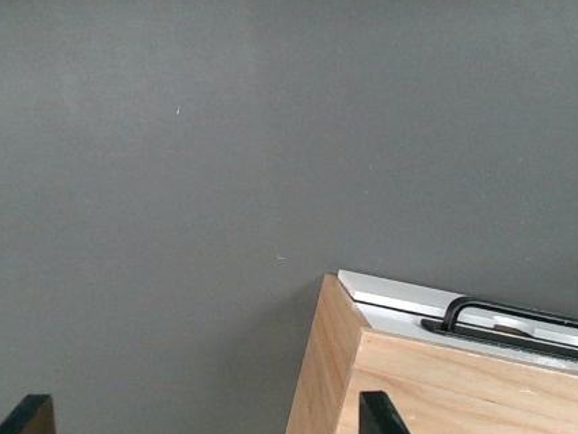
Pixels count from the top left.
Q1. Need depth of point (33, 353) from the camera. [centimetres] Reply in plain English.
A1. Maybe 60.8 centimeters.

Q2. Checking: how far is point (520, 64) from my camera right now? [centimetres] Reply in plain English.
A2. It's 61.4 centimeters away.

Q3. camera to point (527, 44) distance pls
[centimetres] Reply in plain English.
A3. The camera is 61.2 centimeters from point (527, 44).

